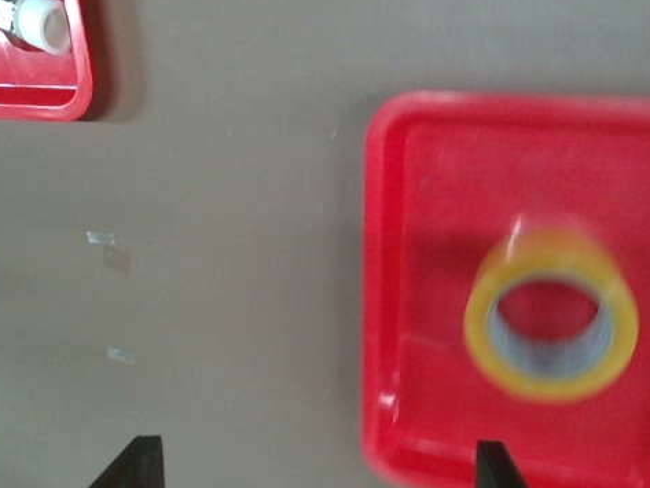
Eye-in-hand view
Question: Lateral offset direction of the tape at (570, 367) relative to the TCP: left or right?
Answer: From the hand's current position, the tape at (570, 367) is to the right.

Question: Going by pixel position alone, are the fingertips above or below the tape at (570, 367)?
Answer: In the photo, the fingertips are below the tape at (570, 367).

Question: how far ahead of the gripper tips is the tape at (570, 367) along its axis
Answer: The axial distance from the jaws to the tape at (570, 367) is 204 millimetres.

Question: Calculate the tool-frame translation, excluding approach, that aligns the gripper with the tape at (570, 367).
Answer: Aligning the claw with the tape at (570, 367) in gripper coordinates takes 161 millimetres right and 41 millimetres down.

